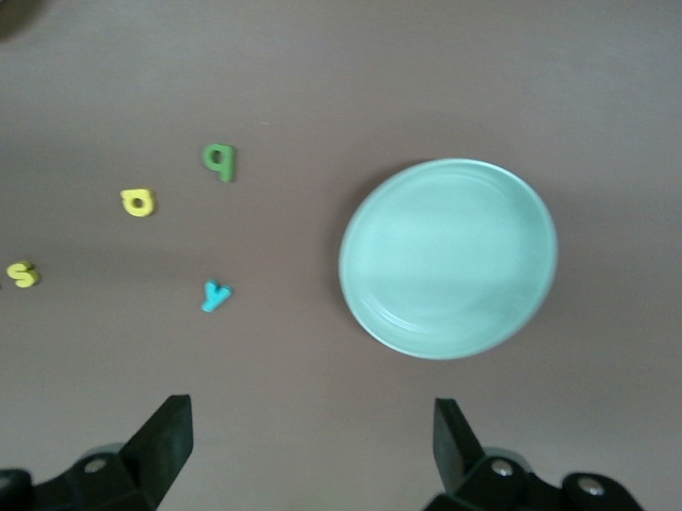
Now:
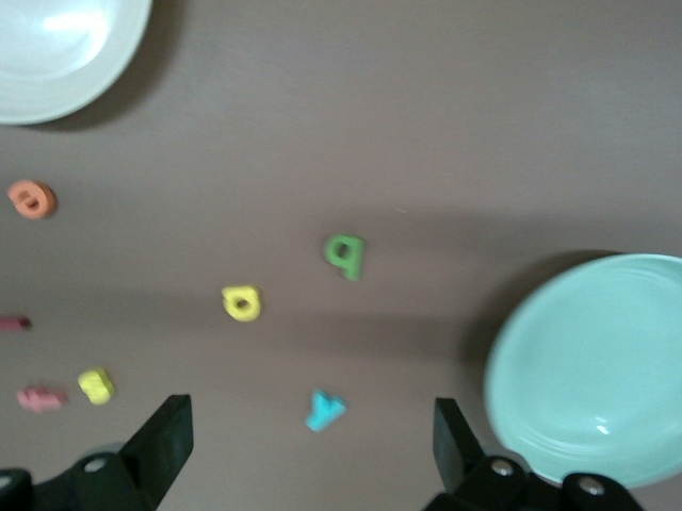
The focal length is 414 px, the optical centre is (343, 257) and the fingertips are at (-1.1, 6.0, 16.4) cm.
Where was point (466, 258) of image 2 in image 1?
[322, 163]
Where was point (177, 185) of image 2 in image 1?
[73, 99]
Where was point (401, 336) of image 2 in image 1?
[272, 231]
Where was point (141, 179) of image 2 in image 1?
[41, 92]
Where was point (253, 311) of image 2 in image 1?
[147, 208]
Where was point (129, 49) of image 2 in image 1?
out of view
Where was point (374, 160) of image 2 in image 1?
[238, 78]
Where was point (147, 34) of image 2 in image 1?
out of view
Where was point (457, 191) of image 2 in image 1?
[310, 105]
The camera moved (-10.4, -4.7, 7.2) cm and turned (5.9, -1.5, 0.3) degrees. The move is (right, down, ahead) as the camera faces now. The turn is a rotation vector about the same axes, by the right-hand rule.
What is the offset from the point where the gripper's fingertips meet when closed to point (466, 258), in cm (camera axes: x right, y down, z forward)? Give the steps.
Same point in image 1: (322, 163)
Lens distortion: small
Without the rotation = (322, 163) rotated by (-5.9, 1.5, -0.3) degrees = (333, 207)
Disparity in x = 333 - 466 = -133 px
Pixels from centre = 333 - 343 = -10 px
Depth = (focal length * move right - pixels from centre * move ahead) / disparity = (414 * (-10.4) - (-10) * 7.2) / (-133) = (-4305.6 - (-72)) / (-133) = -4233.6 / (-133) = 31.8 cm
Right of the camera = (x - centre x) * depth / focal length = (466 - 343) * 31.8 / 414 = 9.4 cm
Down from the camera = (y - centre y) * depth / focal length = (258 - 257) * 31.8 / 414 = 0.1 cm
From the fingertips = (right, down, depth) - fingertips = (9.4, 0.1, 31.8) - (-1.1, 6.0, 16.4) = (10.5, -5.9, 15.4) cm
If I closed now, would that point be between the fingertips? no
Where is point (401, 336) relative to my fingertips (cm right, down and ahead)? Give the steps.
Same point in image 1: (272, 231)
Lens distortion: small
Without the rotation = (272, 231) rotated by (-5.9, 1.5, -0.3) degrees = (283, 274)
Disparity in x = 283 - 401 = -118 px
Pixels from centre = 283 - 343 = -60 px
Depth = (focal length * move right - pixels from centre * move ahead) / disparity = (414 * (-10.4) - (-60) * 7.2) / (-118) = (-4305.6 - (-432)) / (-118) = -3873.6 / (-118) = 32.8 cm
Right of the camera = (x - centre x) * depth / focal length = (401 - 343) * 32.8 / 414 = 4.6 cm
Down from the camera = (y - centre y) * depth / focal length = (336 - 257) * 32.8 / 414 = 6.3 cm
From the fingertips = (right, down, depth) - fingertips = (4.6, 6.3, 32.8) - (-1.1, 6.0, 16.4) = (5.7, 0.3, 16.4) cm
If I closed now, would that point be between the fingertips? no
